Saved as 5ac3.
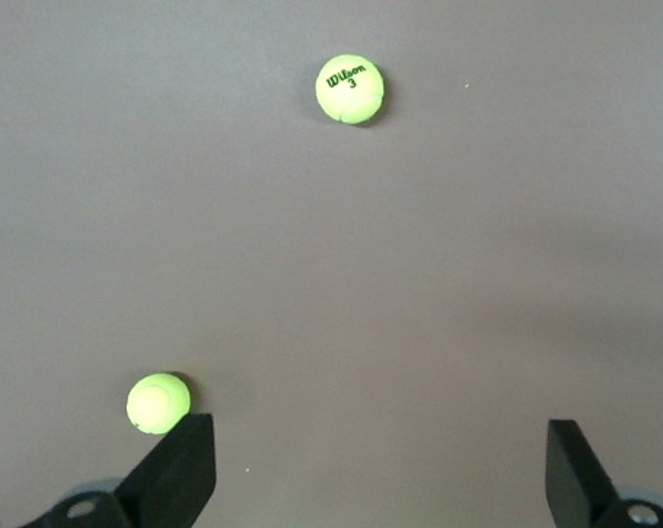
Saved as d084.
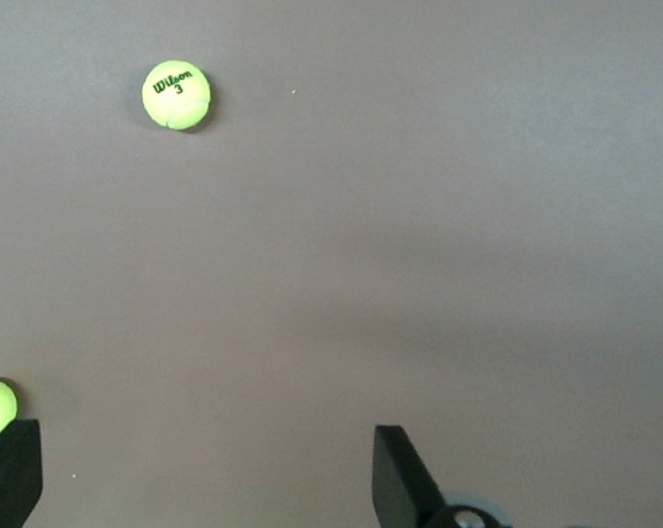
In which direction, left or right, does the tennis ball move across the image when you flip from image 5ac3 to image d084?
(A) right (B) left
(B) left
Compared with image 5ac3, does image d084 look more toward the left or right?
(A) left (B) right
(B) right
